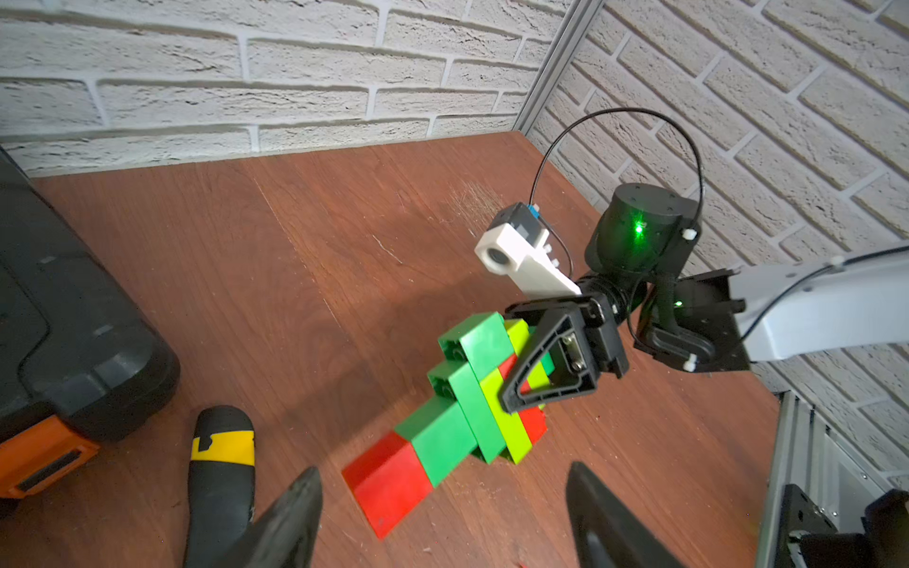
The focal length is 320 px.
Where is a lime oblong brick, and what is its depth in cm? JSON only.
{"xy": [509, 422], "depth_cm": 21.9}
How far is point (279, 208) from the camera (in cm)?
37.6
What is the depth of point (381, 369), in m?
0.32
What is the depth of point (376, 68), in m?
0.46
